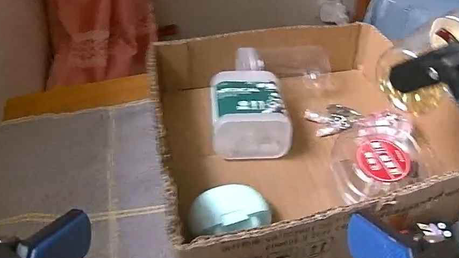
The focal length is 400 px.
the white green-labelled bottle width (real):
61 millimetres.
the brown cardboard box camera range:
234 millimetres.
